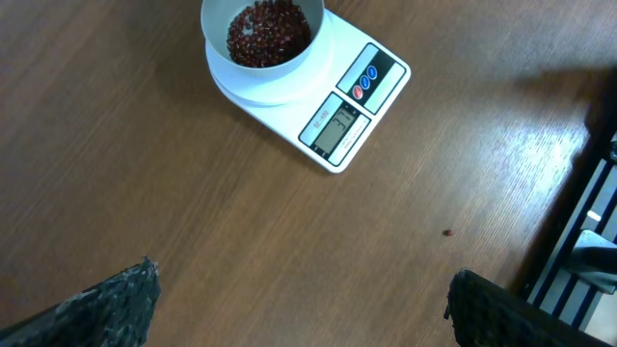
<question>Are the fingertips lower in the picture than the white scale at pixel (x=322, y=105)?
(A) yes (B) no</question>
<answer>A</answer>
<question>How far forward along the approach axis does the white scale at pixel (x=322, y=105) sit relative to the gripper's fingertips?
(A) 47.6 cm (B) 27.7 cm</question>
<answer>B</answer>
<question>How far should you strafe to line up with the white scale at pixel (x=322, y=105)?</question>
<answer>Right: 1.5 cm.</answer>
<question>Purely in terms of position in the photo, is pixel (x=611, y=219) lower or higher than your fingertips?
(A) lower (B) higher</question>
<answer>B</answer>
